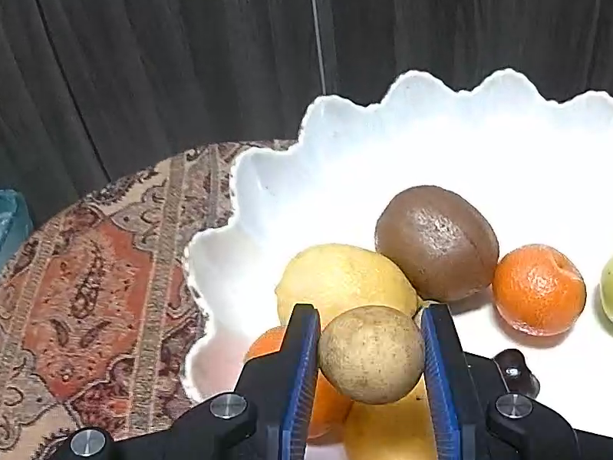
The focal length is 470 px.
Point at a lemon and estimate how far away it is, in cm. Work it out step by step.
Position in the image: (347, 278)
Edges: (276, 295), (402, 273)
Span in the image = sqrt((402 - 276)^2 + (295 - 273)^2) = 128 px
Real span: about 5.7 cm
Depth = focal length * real span / span in the image = 470 * 5.7 / 128 = 20.9 cm
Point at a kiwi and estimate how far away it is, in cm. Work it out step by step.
Position in the image: (436, 242)
Edges: (395, 196), (484, 290)
Span in the image = sqrt((484 - 395)^2 + (290 - 196)^2) = 129 px
Real span: about 6.4 cm
Depth = focal length * real span / span in the image = 470 * 6.4 / 129 = 23.3 cm
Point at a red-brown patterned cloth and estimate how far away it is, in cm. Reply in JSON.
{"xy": [83, 290], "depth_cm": 26.3}
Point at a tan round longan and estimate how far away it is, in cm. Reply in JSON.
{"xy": [370, 355], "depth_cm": 10.8}
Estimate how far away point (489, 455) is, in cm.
6.8
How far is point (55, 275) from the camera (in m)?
0.271
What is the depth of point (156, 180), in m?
0.342
